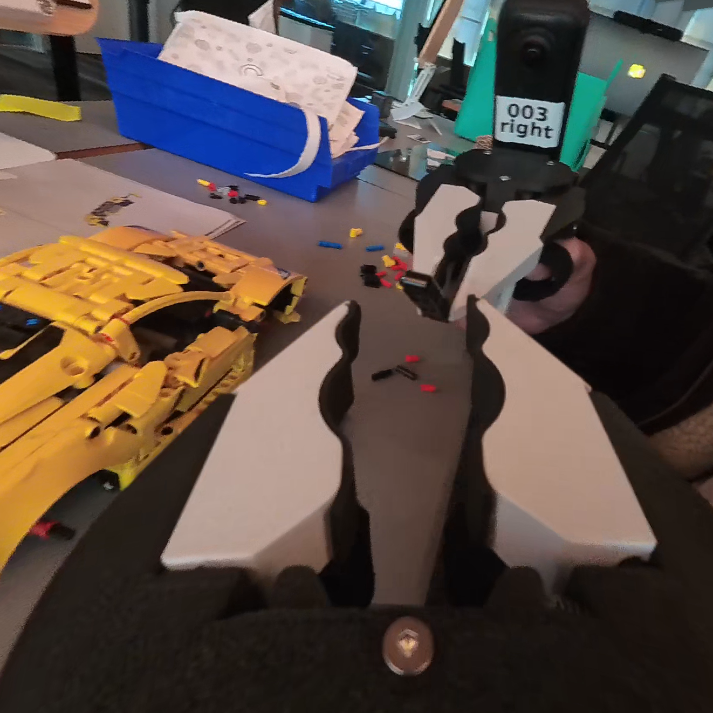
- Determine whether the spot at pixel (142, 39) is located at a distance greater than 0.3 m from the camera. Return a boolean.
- true
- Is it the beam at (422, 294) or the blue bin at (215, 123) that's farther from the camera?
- the blue bin
